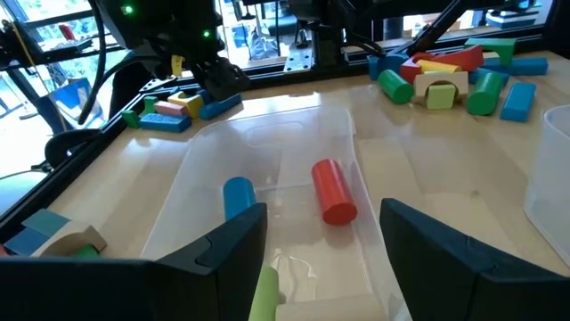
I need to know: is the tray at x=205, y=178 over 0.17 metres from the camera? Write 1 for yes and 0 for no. 1
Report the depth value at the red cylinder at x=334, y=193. approximately 0.242 metres
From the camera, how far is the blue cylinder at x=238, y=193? approximately 0.261 metres
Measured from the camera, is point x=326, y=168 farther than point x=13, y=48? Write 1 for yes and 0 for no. 0
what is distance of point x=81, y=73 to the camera approximately 2.617 metres
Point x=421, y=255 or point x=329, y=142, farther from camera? point x=329, y=142
